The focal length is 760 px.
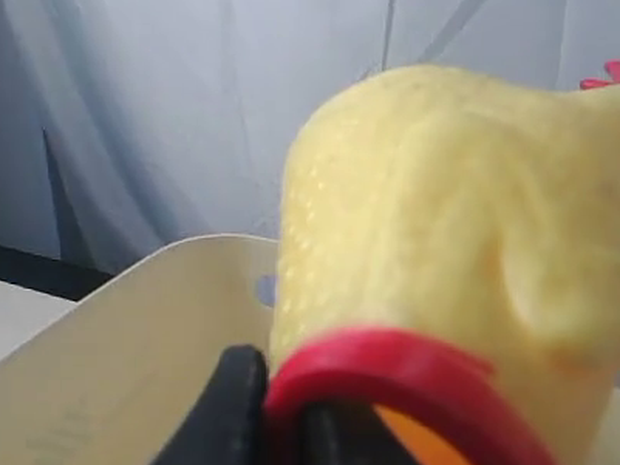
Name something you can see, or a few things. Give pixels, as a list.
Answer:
- large yellow rubber chicken [469,207]

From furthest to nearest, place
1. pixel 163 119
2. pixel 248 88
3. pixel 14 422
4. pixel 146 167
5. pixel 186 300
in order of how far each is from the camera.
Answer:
1. pixel 146 167
2. pixel 163 119
3. pixel 248 88
4. pixel 186 300
5. pixel 14 422

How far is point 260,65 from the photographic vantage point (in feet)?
2.33

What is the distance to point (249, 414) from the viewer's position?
0.309ft

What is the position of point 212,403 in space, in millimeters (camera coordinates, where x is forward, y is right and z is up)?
(97, -12, -22)

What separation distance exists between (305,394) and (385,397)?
1.1 cm

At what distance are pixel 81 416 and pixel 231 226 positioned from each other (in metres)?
0.37

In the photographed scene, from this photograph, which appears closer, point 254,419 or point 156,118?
point 254,419

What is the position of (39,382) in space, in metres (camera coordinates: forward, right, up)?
(0.418, -0.148, -0.082)

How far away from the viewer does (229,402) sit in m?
0.10

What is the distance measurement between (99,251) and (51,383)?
66.8cm

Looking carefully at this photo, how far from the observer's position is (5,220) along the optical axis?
117.7 cm

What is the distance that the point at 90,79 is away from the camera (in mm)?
876

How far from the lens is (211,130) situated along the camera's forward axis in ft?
2.52

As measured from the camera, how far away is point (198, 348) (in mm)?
547

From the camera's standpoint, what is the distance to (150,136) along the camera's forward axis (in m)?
0.82

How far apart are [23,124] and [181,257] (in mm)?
657

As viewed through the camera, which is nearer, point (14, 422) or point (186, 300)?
point (14, 422)
